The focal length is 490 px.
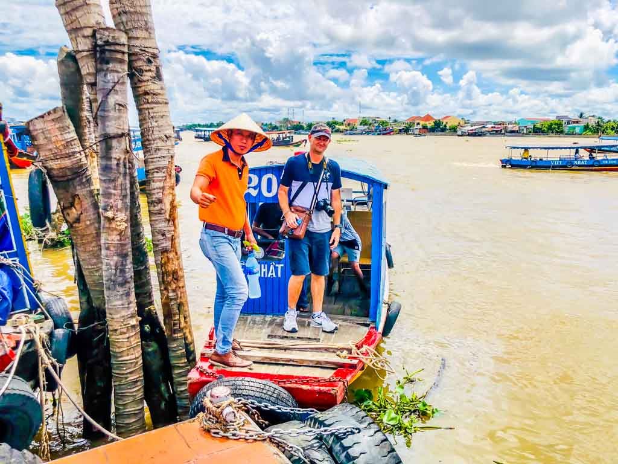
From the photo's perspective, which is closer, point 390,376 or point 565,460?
point 565,460

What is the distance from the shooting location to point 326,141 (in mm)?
4930

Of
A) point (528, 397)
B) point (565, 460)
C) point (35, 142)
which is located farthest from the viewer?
point (528, 397)

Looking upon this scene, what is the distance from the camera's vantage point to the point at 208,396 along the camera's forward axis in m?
3.35

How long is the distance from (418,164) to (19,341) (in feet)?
131

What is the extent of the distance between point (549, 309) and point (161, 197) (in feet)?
24.8

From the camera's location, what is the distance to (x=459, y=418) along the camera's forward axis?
18.0 feet

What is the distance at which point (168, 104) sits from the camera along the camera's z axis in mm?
4090

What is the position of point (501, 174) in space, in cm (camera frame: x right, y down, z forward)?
(1241, -368, 3188)

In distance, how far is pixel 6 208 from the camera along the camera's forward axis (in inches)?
212

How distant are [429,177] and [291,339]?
89.9ft

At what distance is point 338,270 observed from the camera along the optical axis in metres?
7.51

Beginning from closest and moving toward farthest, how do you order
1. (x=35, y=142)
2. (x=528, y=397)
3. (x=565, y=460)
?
(x=35, y=142) → (x=565, y=460) → (x=528, y=397)

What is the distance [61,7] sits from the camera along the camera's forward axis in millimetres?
3689

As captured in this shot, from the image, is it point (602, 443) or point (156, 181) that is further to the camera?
point (602, 443)

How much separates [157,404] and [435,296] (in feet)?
20.6

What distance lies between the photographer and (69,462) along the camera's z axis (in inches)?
110

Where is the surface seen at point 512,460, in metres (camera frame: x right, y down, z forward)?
(2.00, 2.24, 4.84)

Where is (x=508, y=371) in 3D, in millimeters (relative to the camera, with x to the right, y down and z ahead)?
(2686, 1873, 6648)

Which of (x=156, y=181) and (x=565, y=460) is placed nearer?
(x=156, y=181)

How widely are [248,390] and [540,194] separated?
2267 centimetres

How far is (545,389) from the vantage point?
244 inches

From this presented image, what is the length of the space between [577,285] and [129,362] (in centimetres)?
933
